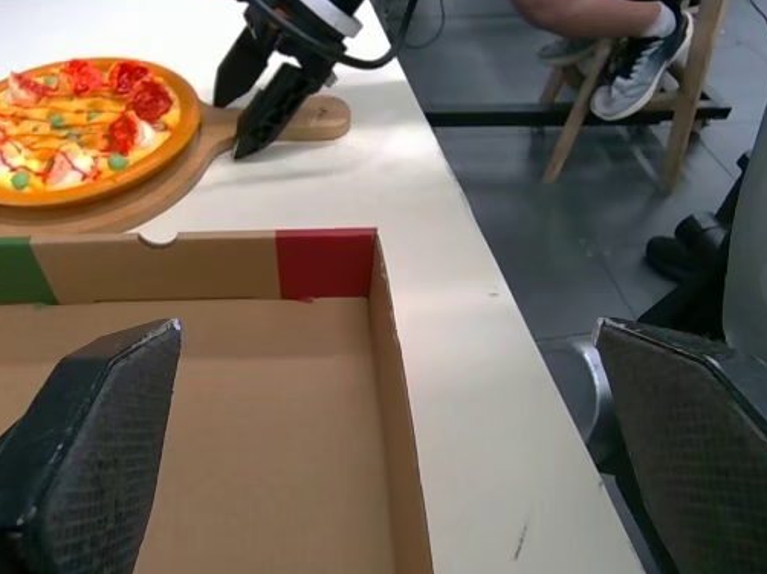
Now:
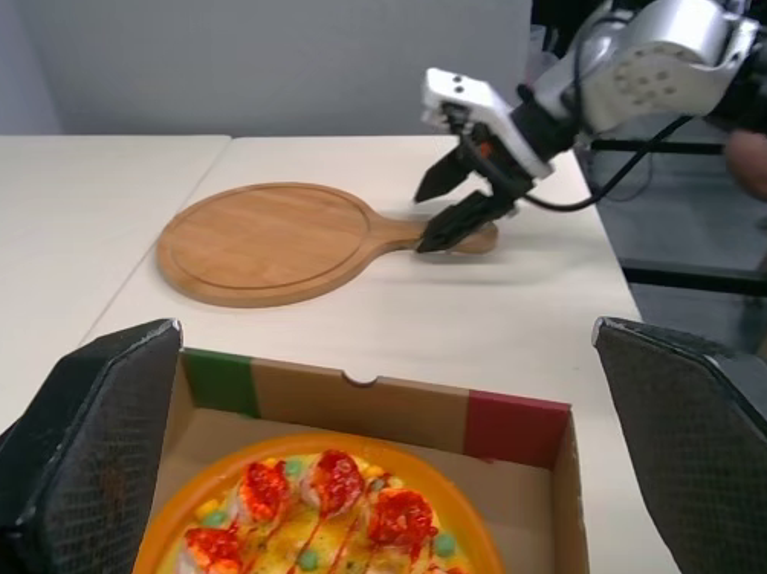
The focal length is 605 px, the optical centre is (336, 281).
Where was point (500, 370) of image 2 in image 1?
[309, 211]
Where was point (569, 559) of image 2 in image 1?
[387, 370]
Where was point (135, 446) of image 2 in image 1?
on the gripper
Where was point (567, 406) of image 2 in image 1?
[373, 230]
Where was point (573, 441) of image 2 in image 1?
[381, 262]
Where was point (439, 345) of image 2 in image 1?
[244, 197]
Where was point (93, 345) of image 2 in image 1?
on the gripper
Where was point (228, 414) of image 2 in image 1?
[19, 306]
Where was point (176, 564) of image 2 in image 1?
out of view
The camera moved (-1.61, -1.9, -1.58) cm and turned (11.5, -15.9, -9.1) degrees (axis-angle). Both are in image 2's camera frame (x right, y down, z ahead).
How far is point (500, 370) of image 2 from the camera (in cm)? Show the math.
Match in image 1: (309, 211)
Lens distortion: small
Corrected for the turn = (309, 211) rotated by (-11.5, 15.9, 9.1) degrees = (481, 343)
Parallax in y = 343 - 370 = -27 px
Pixels from centre = 343 - 281 = 62 px
Depth = (focal length * move down - pixels from centre * move ahead) / parallax = (605 * (-1.9) - 62 * (-1.58)) / (-27) = (-1149.5 - (-97.96)) / (-27) = -1051.54 / (-27) = 38.9 cm
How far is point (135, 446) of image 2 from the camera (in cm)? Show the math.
Match in image 1: it moves with the camera, so can't triangulate
Estimated depth ≈ 7.9 cm
